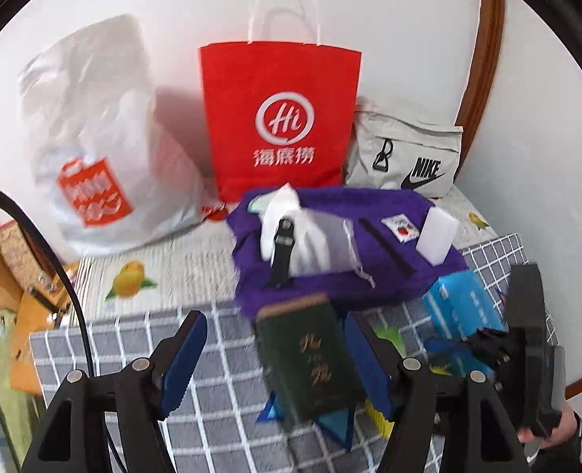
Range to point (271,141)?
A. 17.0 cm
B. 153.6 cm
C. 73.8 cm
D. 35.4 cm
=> D
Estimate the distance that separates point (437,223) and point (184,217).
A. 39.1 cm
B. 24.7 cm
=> A
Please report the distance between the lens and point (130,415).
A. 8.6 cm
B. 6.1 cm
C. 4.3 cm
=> C
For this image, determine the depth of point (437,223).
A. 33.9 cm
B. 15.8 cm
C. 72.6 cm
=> A
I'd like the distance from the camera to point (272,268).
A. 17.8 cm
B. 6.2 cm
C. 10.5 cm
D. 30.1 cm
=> D
